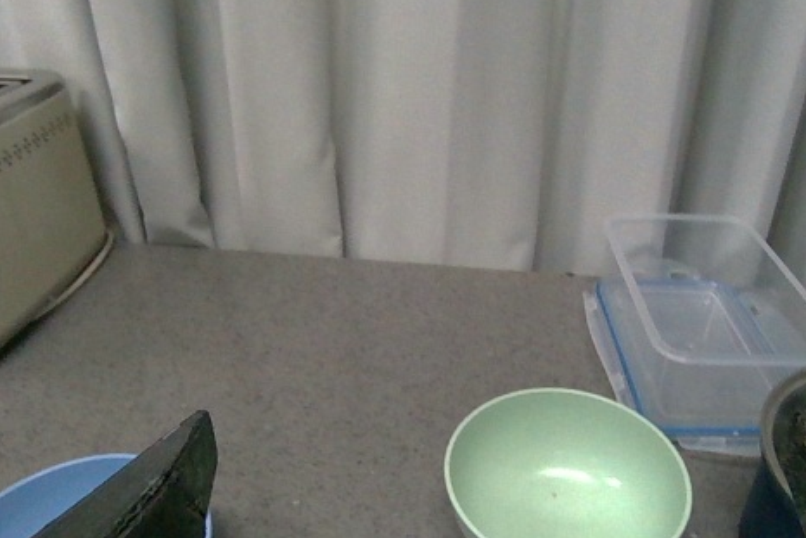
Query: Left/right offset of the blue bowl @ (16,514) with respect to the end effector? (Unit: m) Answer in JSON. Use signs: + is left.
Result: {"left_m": 0.23}
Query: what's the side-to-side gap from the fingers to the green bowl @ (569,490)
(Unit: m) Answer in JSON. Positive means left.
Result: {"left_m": -0.08}
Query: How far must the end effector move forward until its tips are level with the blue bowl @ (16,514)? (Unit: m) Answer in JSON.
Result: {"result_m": 0.18}
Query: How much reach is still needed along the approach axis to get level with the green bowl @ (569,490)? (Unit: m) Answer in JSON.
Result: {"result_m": 0.23}
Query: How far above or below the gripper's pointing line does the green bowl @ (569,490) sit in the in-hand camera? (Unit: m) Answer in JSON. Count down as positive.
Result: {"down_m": 0.26}
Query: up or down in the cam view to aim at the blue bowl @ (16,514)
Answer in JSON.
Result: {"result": "down"}
